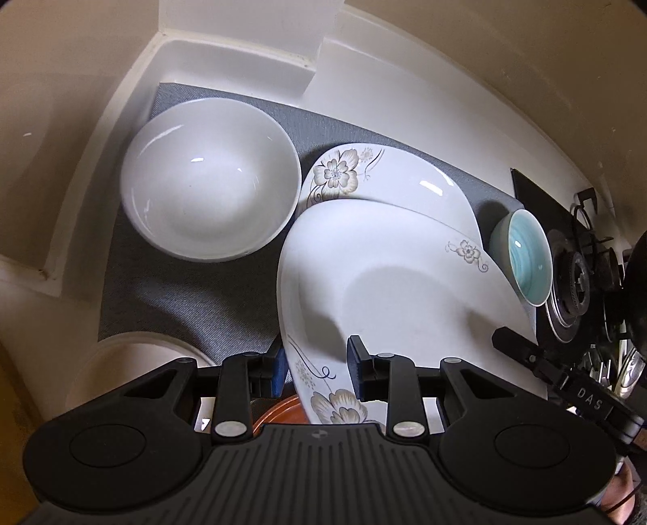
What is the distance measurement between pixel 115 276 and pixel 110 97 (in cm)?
13.4

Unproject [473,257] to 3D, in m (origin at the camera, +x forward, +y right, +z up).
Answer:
(0.225, 0.123, 0.011)

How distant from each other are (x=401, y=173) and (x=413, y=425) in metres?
0.260

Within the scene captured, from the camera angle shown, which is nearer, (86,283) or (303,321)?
(303,321)

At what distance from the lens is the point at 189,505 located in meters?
0.036

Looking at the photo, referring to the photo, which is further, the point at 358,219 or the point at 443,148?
the point at 443,148

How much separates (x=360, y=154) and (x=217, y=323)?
18.6cm

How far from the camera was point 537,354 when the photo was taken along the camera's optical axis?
205mm

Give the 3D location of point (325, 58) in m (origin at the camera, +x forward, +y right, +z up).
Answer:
(0.307, 0.005, 0.260)

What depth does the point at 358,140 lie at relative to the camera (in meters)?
0.278

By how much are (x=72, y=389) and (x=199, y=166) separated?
17.7 centimetres

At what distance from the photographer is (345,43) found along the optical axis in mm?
319

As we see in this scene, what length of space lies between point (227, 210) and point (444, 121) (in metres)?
0.329

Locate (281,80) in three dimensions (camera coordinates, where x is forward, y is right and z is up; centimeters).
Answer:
(24.4, -3.8, 18.0)

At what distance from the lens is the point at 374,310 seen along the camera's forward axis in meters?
0.185

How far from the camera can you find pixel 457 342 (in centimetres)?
20.5

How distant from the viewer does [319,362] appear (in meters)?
0.144

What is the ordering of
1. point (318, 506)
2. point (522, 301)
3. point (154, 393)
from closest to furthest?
point (318, 506) < point (154, 393) < point (522, 301)

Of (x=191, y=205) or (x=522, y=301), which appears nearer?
(x=191, y=205)

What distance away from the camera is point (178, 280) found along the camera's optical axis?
207 millimetres

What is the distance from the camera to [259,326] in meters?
0.226

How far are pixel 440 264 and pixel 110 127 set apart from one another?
264mm

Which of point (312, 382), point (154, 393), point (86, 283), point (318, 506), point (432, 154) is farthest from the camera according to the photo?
point (432, 154)
